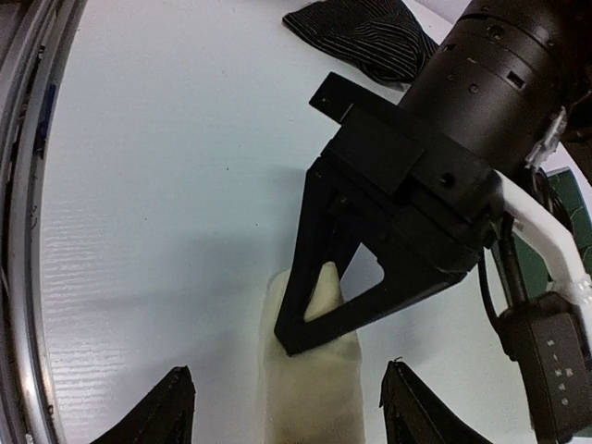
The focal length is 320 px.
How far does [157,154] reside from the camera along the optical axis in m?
0.17

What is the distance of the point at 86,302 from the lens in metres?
0.12

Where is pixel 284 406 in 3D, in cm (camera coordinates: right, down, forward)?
(-0.2, 8.3, 12.7)

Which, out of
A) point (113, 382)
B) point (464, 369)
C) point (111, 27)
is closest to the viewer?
point (113, 382)

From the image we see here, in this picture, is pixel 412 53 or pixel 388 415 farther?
pixel 412 53

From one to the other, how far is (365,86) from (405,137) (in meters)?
0.23

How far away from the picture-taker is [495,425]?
0.704 ft

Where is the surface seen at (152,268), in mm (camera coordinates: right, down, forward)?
(-67, 22, 144)

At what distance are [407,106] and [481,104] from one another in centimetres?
2.7

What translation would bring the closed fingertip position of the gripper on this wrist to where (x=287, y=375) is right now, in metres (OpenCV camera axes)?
(0.000, 0.017, 0.040)

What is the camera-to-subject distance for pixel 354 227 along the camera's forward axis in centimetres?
11.6

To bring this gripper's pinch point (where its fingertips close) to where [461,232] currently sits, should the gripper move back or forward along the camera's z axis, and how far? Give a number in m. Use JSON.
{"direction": "back", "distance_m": 0.019}

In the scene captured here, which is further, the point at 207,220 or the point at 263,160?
the point at 263,160

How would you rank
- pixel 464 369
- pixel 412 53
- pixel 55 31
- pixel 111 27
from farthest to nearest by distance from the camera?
pixel 412 53
pixel 464 369
pixel 111 27
pixel 55 31

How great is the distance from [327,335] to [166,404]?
7.0cm

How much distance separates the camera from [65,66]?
0.15m

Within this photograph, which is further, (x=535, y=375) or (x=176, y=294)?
(x=176, y=294)

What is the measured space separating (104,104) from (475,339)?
0.33 m

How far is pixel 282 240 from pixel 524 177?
129 millimetres

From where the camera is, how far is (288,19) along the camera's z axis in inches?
9.96

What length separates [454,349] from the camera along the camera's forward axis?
0.22 meters

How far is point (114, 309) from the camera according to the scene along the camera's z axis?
0.424ft

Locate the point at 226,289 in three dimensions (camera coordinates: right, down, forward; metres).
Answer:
(-0.032, 0.034, 0.157)

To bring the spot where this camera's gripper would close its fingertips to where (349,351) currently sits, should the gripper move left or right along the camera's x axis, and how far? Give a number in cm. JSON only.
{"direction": "right", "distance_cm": 2.7}

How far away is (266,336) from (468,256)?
108 millimetres

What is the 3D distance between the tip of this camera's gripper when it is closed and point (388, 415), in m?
0.04

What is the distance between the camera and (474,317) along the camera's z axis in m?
0.24
